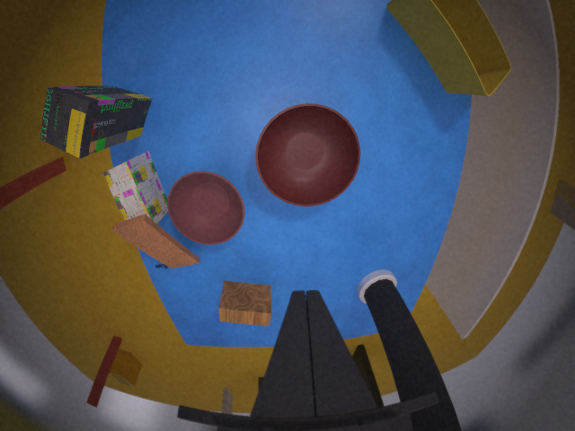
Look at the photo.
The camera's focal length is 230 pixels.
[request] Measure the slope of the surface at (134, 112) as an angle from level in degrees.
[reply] 90
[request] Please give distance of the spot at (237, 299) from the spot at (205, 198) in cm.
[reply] 18.7
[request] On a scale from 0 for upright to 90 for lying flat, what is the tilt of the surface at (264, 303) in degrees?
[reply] 0
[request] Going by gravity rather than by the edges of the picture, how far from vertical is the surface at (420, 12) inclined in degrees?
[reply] 0
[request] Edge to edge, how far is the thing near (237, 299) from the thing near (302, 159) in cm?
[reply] 19.6
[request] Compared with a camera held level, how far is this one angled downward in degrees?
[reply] 63
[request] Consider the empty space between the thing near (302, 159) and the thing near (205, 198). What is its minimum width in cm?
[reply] 3.7
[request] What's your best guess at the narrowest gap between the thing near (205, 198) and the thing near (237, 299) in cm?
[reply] 11.1
